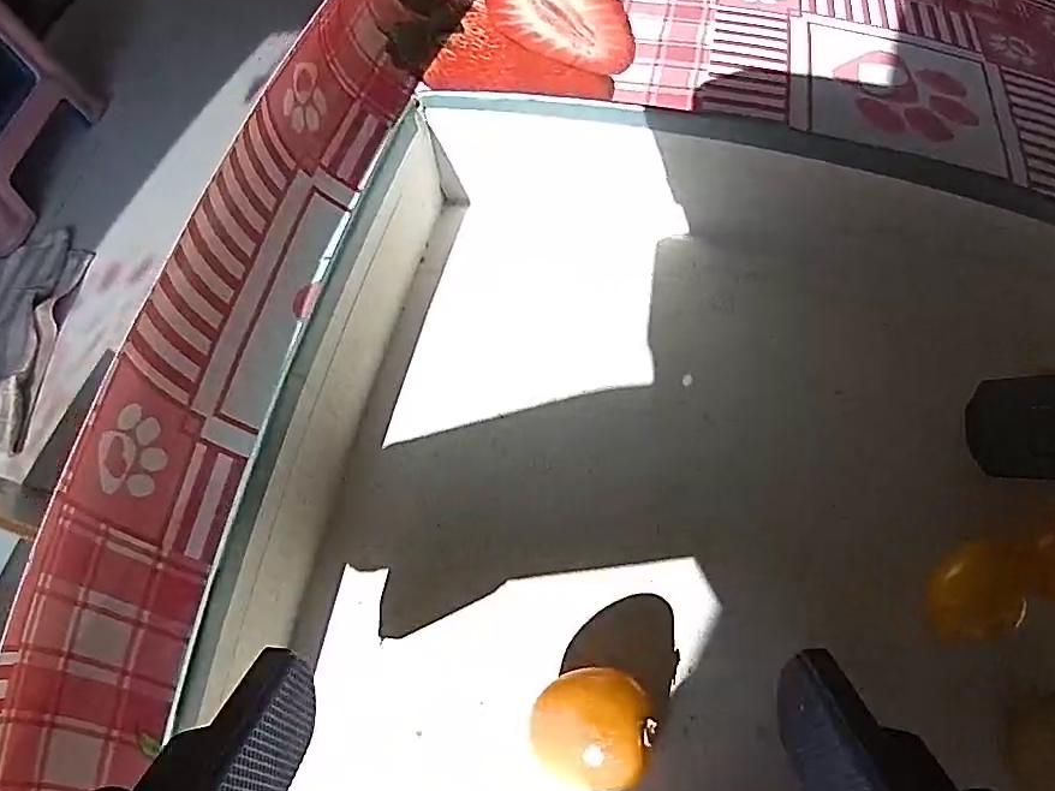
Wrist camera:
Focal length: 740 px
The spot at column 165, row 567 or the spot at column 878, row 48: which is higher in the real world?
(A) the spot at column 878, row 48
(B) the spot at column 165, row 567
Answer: B
